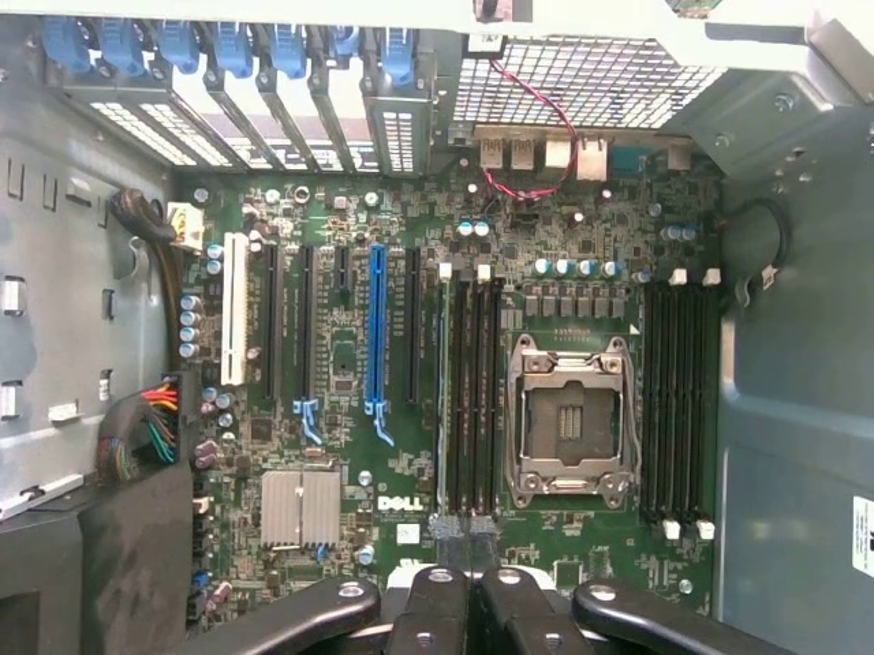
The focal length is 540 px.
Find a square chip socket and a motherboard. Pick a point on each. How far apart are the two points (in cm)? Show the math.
Square chip socket: pixel (571, 435), depth ≈ 31.9 cm
Motherboard: pixel (417, 354), depth ≈ 31.7 cm
Gap across the image ≈ 10.4 cm
Depth gap = 31.9 - 31.7 = 0.2 cm
Distance = √(gap across the image² + depth gap²) = √(10.4² + 0.2²) = 10.4 cm
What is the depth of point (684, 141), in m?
0.299
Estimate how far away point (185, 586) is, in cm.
28.3
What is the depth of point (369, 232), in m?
0.319
